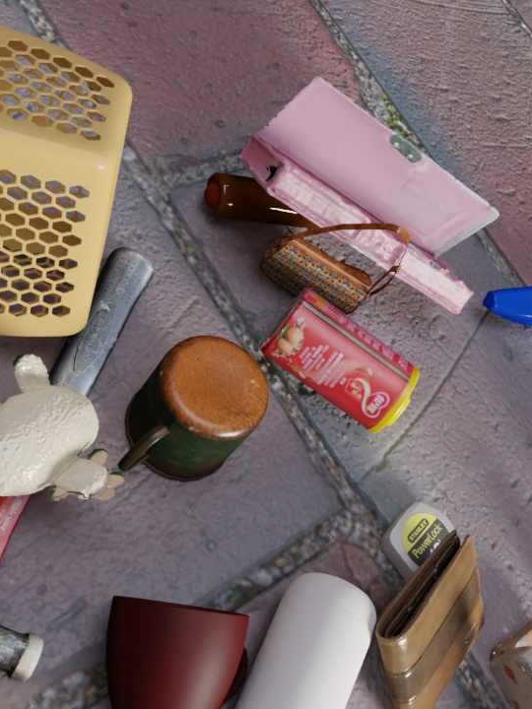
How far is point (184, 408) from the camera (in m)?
0.607
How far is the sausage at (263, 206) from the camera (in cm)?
82.3
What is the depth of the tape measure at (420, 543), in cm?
73.4
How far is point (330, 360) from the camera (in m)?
0.716
